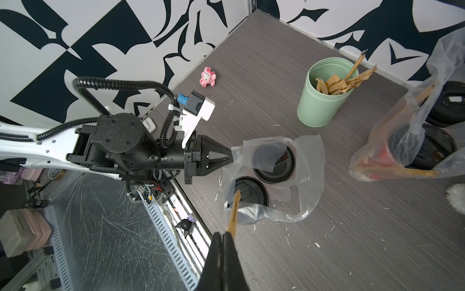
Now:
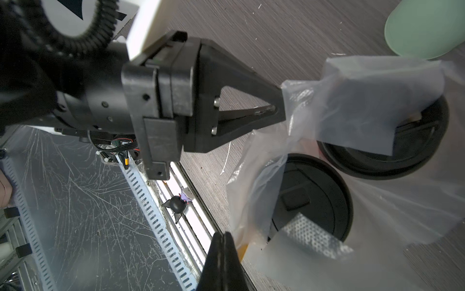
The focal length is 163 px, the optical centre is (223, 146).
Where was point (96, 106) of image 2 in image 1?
[169, 160]
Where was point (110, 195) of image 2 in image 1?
[134, 225]
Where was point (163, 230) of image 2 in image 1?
[175, 247]
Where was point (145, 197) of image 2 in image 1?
[161, 223]
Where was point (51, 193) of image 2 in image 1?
[85, 231]
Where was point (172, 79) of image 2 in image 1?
[195, 152]
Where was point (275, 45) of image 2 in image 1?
[242, 121]
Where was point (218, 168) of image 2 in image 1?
[213, 197]
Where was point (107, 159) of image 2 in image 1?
[134, 198]
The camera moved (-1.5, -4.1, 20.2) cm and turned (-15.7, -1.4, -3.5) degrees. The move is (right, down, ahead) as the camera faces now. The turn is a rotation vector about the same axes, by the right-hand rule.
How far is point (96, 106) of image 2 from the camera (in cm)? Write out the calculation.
Match in image 1: (169, 160)
Lens distortion: small
Corrected for the turn = (169, 160) rotated by (15.7, 1.4, 3.5) degrees = (173, 112)
Shift in x = 173 - 96 = 77 px
Pixels from centre = 173 - 223 = -50 px
Depth = (focal length * move right - pixels from centre * move ahead) / shift = (163 * (-1.5) - (-50) * 20.2) / 77 = (-244.5 - (-1010)) / 77 = 765.5 / 77 = 9.9 cm
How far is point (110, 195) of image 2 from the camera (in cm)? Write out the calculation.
Match in image 1: (134, 225)
Lens distortion: small, but non-square pixels can throw off triangulation
Estimated depth ≈ 41.2 cm
